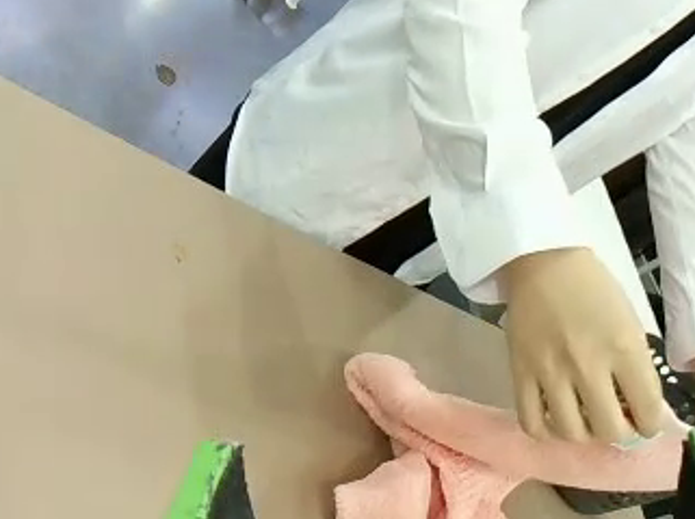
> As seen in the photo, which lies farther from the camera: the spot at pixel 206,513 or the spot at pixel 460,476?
the spot at pixel 460,476
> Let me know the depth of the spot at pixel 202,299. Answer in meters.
0.716 m
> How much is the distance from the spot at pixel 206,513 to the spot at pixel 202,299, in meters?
0.605 m
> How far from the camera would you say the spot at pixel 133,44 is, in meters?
2.238 m
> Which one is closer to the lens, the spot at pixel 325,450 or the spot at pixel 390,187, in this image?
the spot at pixel 325,450
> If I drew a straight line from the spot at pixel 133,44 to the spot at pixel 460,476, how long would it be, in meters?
1.861 m
